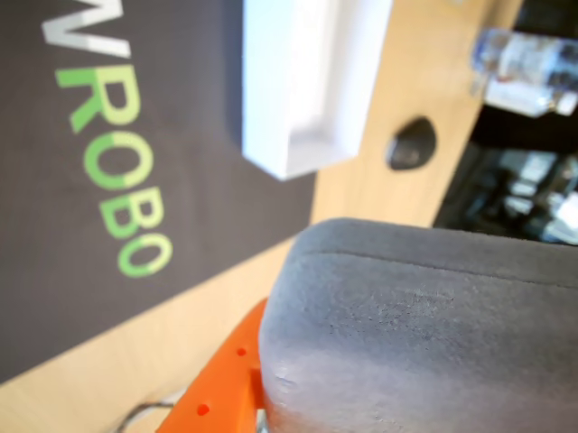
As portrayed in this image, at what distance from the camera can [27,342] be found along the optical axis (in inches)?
8.07

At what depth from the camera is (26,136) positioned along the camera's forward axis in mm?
151

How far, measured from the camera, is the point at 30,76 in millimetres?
140
